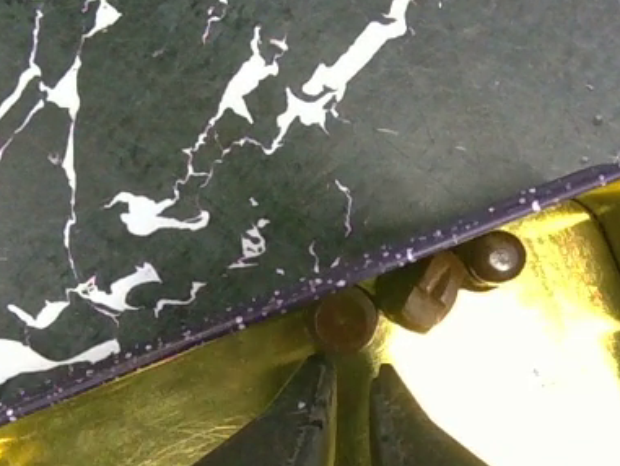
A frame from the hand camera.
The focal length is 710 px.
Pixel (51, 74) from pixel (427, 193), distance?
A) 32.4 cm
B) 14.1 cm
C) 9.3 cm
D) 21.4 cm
C
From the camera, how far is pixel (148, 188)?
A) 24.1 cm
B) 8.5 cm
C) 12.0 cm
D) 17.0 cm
D
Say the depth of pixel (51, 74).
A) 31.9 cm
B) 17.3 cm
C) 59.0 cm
B
